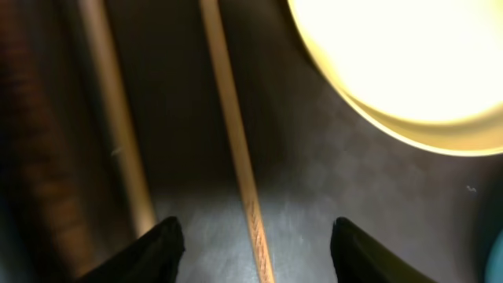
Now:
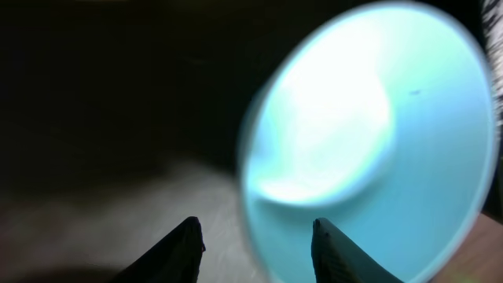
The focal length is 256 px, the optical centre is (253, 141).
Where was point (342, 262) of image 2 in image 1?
on the gripper
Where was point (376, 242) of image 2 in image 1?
out of view
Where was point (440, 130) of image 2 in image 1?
out of view
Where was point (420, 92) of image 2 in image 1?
out of view
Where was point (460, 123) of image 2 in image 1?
out of view
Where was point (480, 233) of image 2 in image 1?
out of view
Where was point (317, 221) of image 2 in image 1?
on the gripper
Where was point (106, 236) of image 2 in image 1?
out of view
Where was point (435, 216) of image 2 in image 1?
out of view
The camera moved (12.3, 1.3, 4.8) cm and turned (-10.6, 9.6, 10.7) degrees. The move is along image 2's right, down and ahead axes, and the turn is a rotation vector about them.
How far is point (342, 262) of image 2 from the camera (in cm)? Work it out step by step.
Match in image 1: it moves with the camera, so can't triangulate
Depth ≈ 6.5 cm
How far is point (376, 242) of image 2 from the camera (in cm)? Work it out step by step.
Match in image 1: out of view, so can't triangulate
Depth ≈ 13.6 cm
